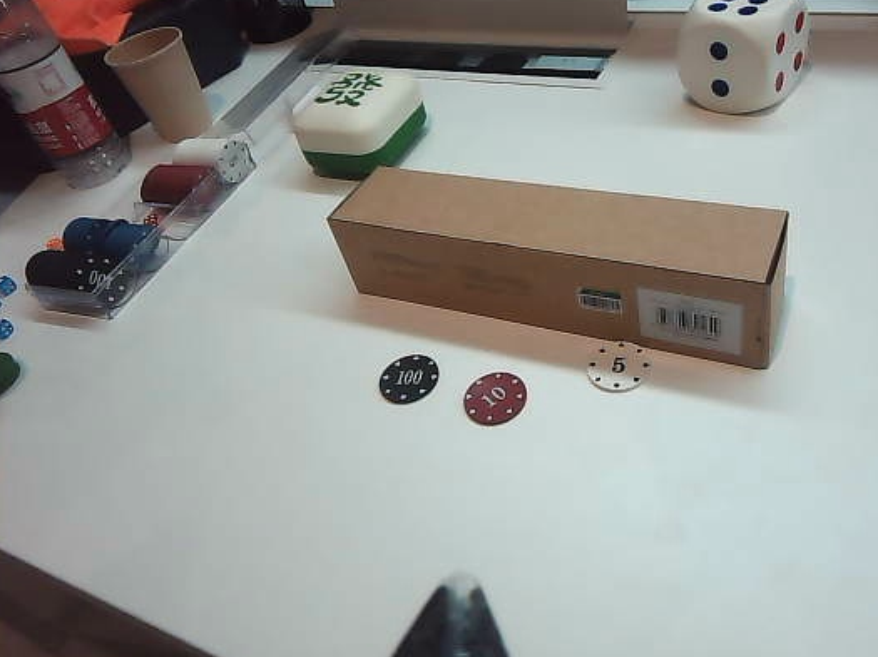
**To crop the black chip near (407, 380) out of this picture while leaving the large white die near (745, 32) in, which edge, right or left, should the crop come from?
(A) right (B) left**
(B) left

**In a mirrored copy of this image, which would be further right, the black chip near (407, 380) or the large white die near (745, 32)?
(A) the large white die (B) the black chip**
(B) the black chip

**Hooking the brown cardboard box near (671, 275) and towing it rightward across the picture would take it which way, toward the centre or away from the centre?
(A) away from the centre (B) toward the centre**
(A) away from the centre

